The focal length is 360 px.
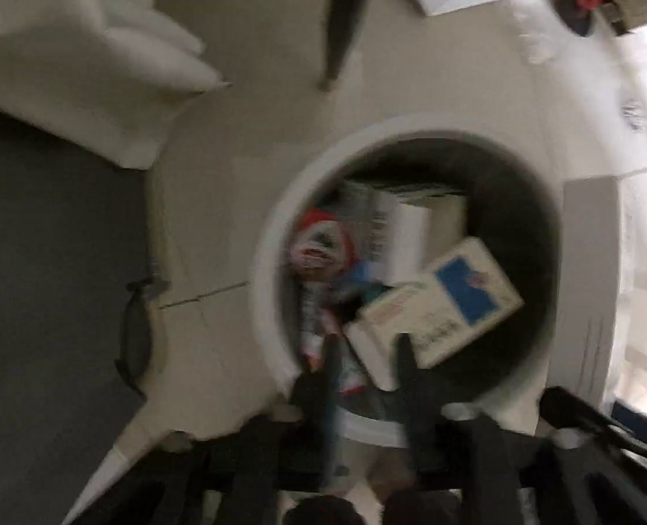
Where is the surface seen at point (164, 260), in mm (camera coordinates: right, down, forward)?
(-225, -1, 468)

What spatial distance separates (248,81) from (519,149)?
0.358 metres

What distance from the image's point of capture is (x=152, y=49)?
167 millimetres

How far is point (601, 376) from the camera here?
0.437 ft

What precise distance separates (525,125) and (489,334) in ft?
1.140

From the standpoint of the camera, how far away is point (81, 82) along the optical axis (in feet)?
0.591

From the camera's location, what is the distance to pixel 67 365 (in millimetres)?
273

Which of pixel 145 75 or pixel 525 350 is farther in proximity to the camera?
pixel 525 350

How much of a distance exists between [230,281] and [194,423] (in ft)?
0.859

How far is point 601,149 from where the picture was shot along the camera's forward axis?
1.503 ft

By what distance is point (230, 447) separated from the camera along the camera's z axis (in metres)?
0.074

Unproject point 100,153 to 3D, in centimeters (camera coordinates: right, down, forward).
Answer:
(-23.7, -11.0, 30.9)

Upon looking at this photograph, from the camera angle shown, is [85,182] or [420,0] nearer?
[85,182]

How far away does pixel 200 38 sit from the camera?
0.405m

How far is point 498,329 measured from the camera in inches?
11.61

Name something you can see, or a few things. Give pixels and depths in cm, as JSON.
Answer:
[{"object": "blue-and-white box", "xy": [437, 304], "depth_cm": 27.8}, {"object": "white bin", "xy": [268, 275], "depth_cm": 21.9}, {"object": "red pouch", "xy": [317, 246], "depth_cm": 28.8}]

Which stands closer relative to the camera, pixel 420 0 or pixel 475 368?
pixel 475 368

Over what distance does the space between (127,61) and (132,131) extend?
0.613 ft
